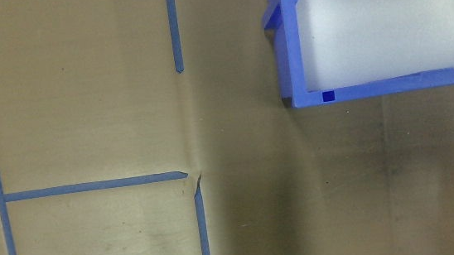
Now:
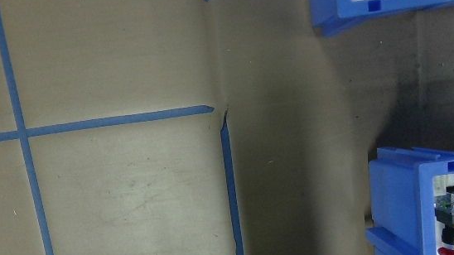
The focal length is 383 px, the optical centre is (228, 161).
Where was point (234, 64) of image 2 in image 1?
[207, 132]
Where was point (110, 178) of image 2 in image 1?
[86, 242]
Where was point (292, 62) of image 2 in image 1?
[263, 131]
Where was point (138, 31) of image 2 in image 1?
[115, 101]
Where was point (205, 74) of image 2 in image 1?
[179, 142]
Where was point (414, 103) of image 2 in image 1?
[382, 169]
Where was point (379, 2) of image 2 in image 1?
[332, 93]
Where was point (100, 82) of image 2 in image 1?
[77, 150]
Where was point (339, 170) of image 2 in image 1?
[311, 234]
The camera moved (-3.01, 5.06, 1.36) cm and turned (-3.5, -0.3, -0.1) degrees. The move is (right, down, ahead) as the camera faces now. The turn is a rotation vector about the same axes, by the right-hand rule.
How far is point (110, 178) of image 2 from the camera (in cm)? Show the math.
In image 1: (86, 242)
Lens distortion: small
Corrected for the turn = (86, 242) rotated by (3.5, 0.3, 0.1) degrees = (90, 217)
Disparity in y = 217 − 178 = 39 px
Pixels from centre = 217 − 161 = 56 px
Depth = (focal length × move down − pixels from centre × move ahead) ÷ disparity = (383 × 5.06 − 56 × 1.36) ÷ 39 = (1937.98 − 76.16) ÷ 39 = 1861.82 ÷ 39 = 47.7 cm
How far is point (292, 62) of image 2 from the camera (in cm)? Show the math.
In image 1: (263, 131)
Lens distortion: small
Corrected for the turn = (263, 131) rotated by (3.5, 0.3, 0.1) degrees = (265, 107)
Disparity in y = 107 − 62 = 45 px
Pixels from centre = 107 − 161 = -54 px
Depth = (focal length × move down − pixels from centre × move ahead) ÷ disparity = (383 × 5.06 − (-54) × 1.36) ÷ 45 = (1937.98 − (-73.44)) ÷ 45 = 2011.42 ÷ 45 = 44.7 cm
